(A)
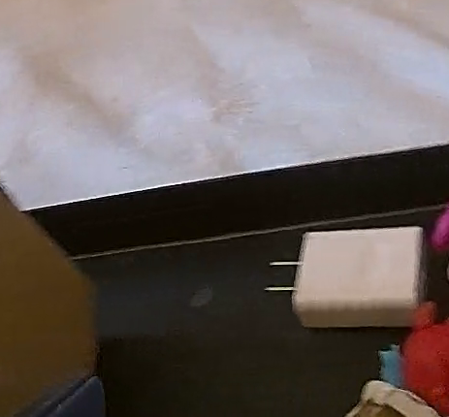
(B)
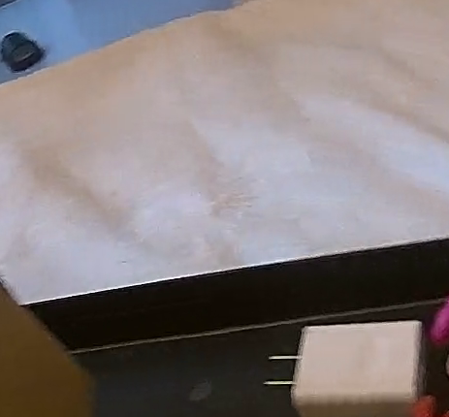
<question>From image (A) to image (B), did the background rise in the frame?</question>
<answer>No</answer>
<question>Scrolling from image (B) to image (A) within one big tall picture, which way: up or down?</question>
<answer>Down</answer>
